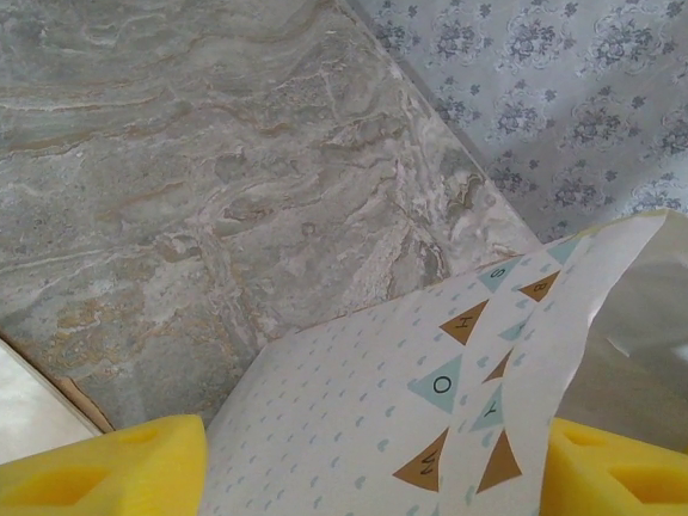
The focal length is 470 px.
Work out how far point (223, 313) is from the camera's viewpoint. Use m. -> Approximately 0.327 meters
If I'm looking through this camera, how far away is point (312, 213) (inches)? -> Approximately 15.5 inches
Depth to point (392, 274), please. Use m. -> Approximately 0.416 meters
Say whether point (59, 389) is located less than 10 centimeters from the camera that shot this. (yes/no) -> No
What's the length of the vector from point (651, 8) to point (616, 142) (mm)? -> Approximately 133 millimeters
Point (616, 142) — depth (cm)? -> Approximately 50.4 centimeters
